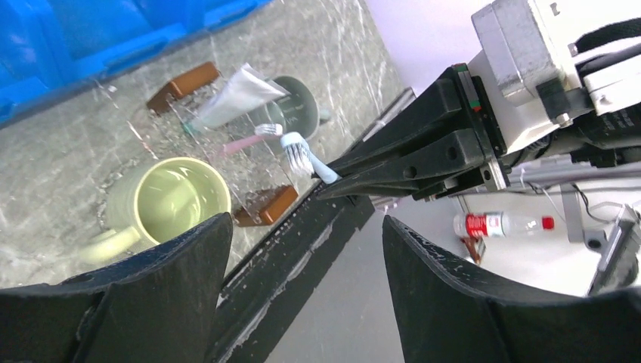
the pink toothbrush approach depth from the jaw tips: 12.0 cm
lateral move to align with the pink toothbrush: 3.7 cm to the left
